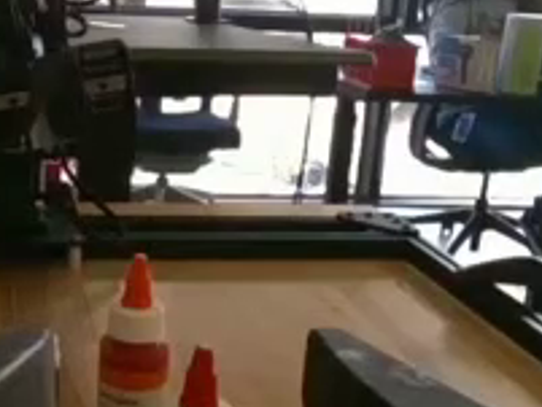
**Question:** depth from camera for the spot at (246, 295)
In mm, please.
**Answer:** About 721 mm.

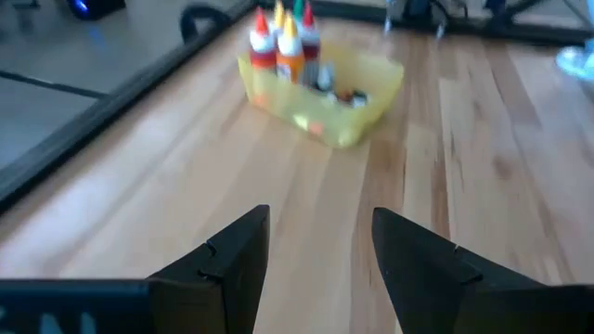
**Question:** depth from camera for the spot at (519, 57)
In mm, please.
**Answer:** About 557 mm.

